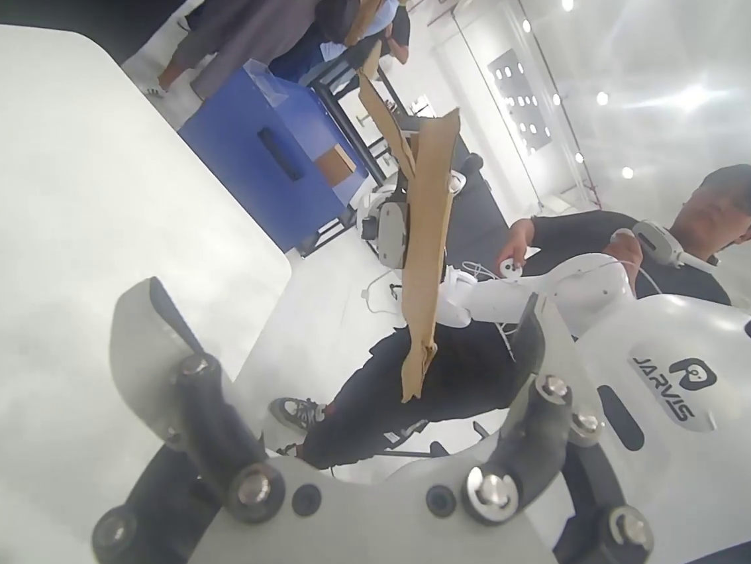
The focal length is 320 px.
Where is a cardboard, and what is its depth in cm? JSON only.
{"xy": [334, 163], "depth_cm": 82.8}
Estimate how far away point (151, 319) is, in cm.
8.3
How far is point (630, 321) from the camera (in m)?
0.358
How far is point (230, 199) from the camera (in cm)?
67.8
